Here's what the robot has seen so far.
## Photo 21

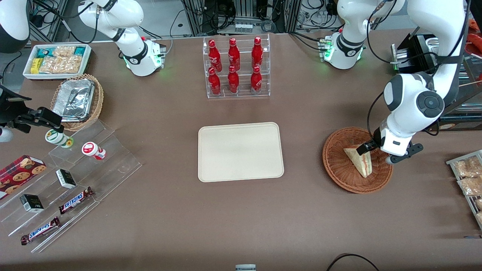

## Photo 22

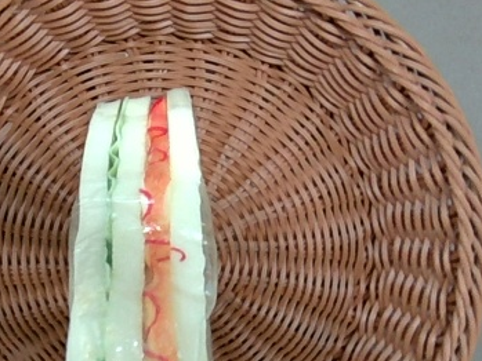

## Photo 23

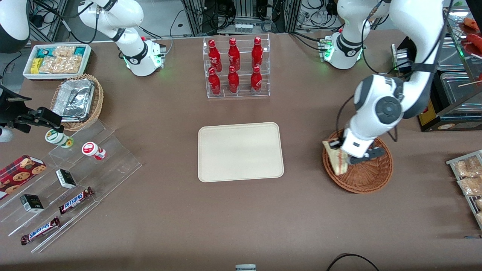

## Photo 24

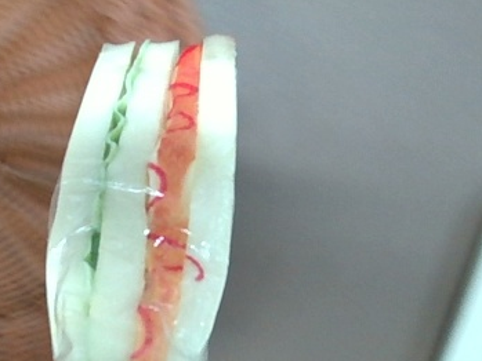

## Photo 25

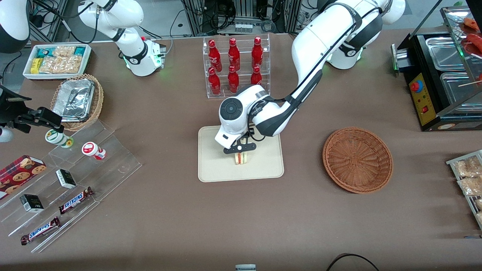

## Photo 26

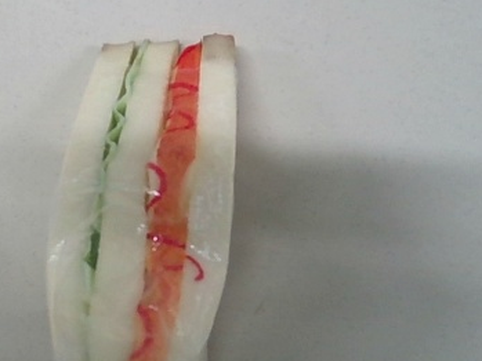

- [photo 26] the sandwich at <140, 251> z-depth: 13 cm
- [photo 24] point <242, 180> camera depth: 30 cm
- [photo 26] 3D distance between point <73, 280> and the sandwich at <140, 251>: 2 cm
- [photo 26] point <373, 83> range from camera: 20 cm
